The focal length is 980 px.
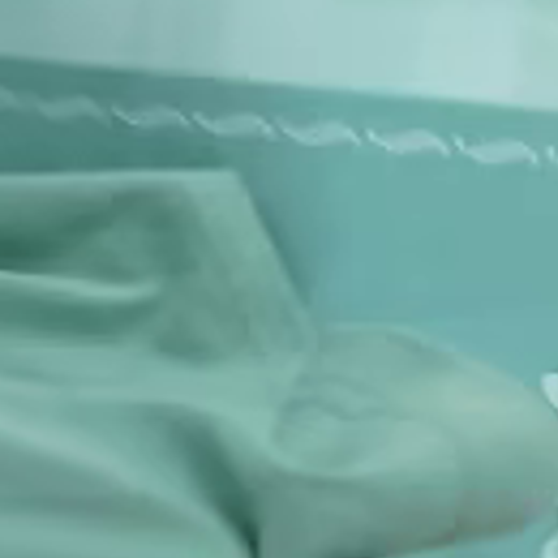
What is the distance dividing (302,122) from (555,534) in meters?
0.198

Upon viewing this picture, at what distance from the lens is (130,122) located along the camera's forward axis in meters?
0.421

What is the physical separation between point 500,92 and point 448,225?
59 millimetres

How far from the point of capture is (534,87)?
1.344 feet

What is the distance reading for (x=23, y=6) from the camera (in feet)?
1.417

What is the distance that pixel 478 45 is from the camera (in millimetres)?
414

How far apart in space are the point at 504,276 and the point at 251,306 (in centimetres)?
10.3

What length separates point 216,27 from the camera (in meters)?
0.425

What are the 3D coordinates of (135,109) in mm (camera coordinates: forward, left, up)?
(423, 61, 72)

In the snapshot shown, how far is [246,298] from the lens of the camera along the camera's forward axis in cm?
39.9

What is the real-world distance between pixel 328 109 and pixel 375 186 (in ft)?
0.126

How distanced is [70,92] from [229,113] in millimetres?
70

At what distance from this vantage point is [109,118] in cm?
42.2

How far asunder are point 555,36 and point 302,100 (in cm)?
10.6

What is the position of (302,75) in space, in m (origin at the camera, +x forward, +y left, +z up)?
(0.419, -0.010, 0.085)

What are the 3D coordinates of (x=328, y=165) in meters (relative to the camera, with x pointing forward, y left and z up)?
(0.413, -0.020, 0.047)

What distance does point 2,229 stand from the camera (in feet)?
1.333

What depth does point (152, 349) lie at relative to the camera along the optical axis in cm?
38.5
